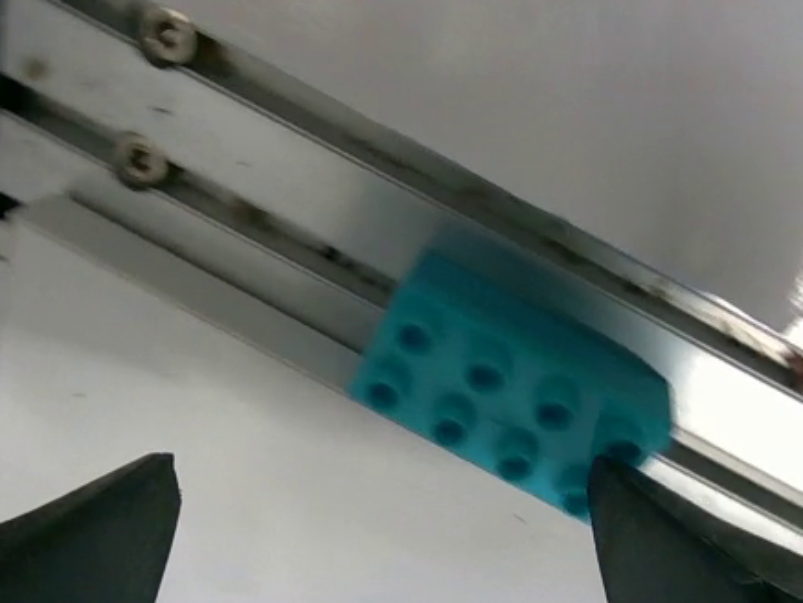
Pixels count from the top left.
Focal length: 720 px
left or right from the jaws to the rounded teal plastic brick - Right
gripper approach offset of the rounded teal plastic brick - 0.013 meters
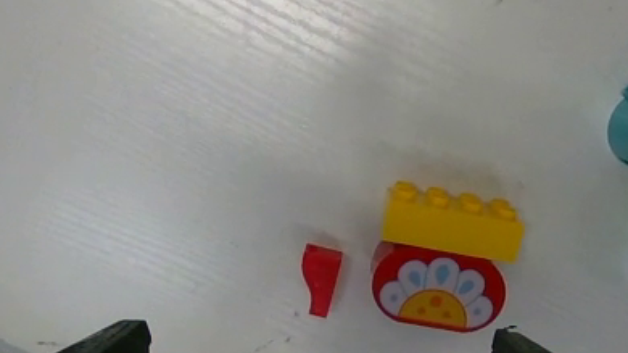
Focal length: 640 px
left or right from the jaws to the yellow brick - Right
gripper approach offset of the yellow brick - 0.120 meters
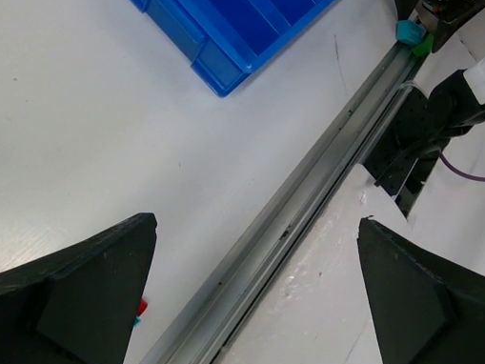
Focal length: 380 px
left or right from the jaws to the blue tray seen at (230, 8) - Left
gripper approach offset of the blue tray - 0.380 meters
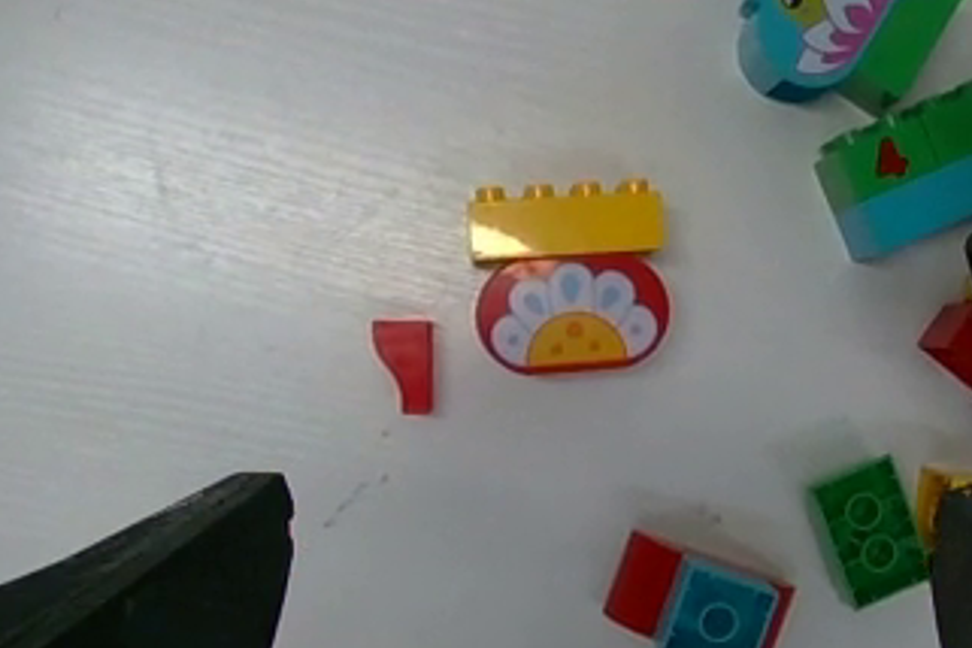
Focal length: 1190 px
left or right from the jaws to the yellow brick seen at (579, 222) - Left
gripper approach offset of the yellow brick seen at (579, 222) - 0.204 meters
